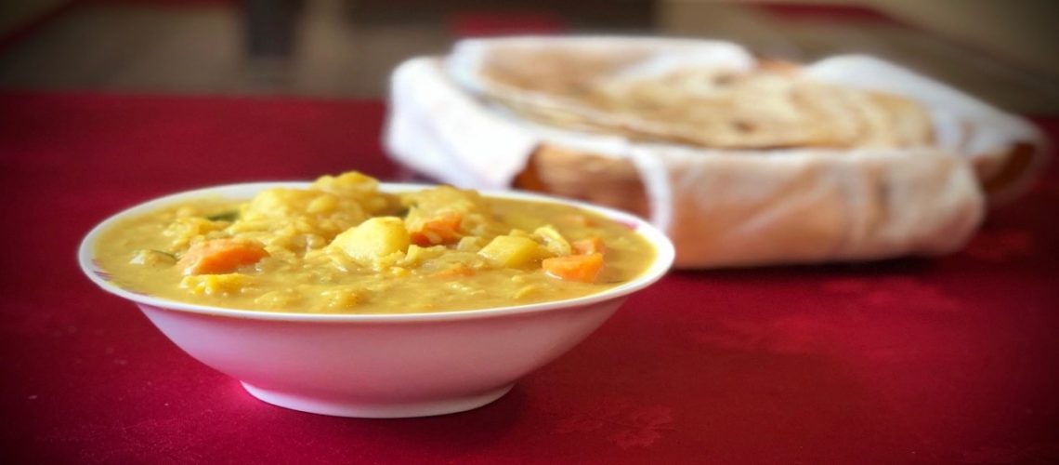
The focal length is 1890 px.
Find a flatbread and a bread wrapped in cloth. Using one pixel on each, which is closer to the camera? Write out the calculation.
Flatbread: pixel (693, 101), depth ~ 88.4 cm
Bread wrapped in cloth: pixel (698, 170), depth ~ 71.1 cm
Comparison: 71.1 < 88.4
Closer to the camera: bread wrapped in cloth
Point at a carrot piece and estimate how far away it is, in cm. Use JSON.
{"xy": [220, 257], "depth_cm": 51.6}
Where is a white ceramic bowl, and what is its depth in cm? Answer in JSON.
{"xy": [379, 343], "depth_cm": 49.3}
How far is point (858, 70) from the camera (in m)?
0.968
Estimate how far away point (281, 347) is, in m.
0.495
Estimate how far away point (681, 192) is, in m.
0.707
